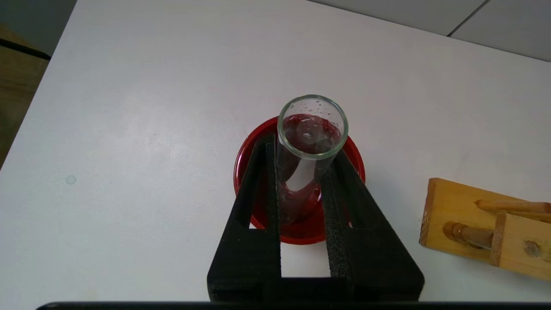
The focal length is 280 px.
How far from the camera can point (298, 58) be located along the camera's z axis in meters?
0.289

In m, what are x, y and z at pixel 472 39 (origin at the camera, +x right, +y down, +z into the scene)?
(0.213, -0.121, 0.293)

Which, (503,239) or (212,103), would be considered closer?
(503,239)

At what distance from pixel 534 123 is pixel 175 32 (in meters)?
0.384

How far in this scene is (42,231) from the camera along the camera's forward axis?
0.814 feet

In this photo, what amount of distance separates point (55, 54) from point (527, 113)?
0.490m

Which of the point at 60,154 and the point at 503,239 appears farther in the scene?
the point at 60,154

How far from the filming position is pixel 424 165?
0.272 m

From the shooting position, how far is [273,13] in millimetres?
298

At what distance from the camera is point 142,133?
26.8cm

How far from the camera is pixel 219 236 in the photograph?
25.2 cm

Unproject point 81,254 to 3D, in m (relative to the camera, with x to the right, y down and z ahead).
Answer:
(-0.171, 0.090, 0.245)

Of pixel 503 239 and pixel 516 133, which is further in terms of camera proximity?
pixel 516 133

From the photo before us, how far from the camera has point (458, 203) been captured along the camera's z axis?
251 millimetres

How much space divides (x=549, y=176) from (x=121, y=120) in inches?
16.80

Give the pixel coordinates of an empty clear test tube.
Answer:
(301, 180)

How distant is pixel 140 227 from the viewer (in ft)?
0.825

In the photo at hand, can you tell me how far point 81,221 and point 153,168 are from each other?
79 millimetres
